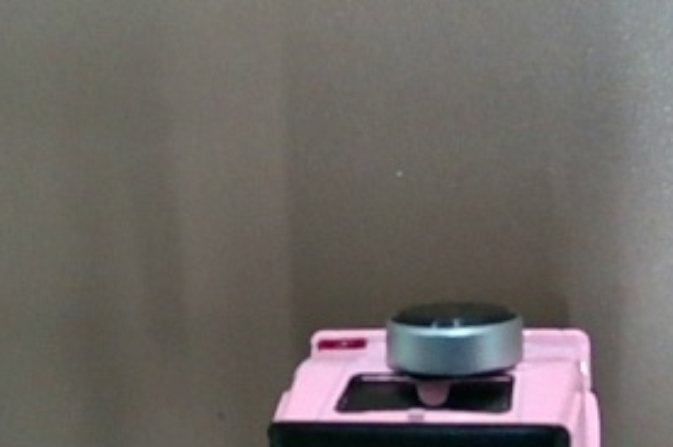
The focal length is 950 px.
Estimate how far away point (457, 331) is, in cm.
13.6
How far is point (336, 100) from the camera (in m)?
0.171
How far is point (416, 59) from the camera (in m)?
0.168
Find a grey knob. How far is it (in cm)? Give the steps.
Position in the image: (431, 338)
Opposite edges: (387, 338), (521, 338)
Apparent span = 521 − 387 = 134 px
Actual span ≈ 2.0 cm
Distance = focal length × actual span / apparent span = 950 × 2.0 / 134 = 14.2 cm
